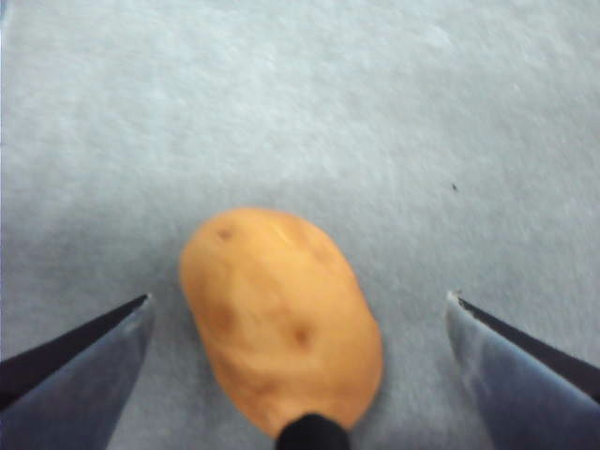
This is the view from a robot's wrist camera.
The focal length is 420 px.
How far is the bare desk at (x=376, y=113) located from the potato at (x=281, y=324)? About 0.153 m.
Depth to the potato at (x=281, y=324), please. About 0.130 m.
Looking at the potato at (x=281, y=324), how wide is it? About 0.057 m.
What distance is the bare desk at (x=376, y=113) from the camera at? About 0.241 m.
